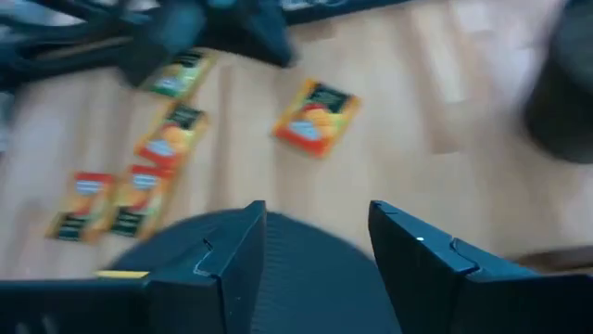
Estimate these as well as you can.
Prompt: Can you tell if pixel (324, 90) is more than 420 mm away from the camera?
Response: no

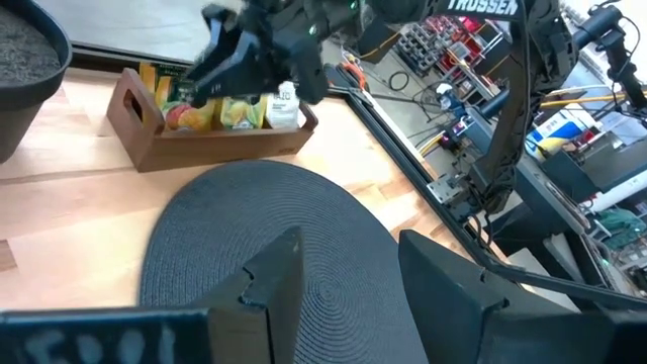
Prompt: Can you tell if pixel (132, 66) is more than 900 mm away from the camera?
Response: no

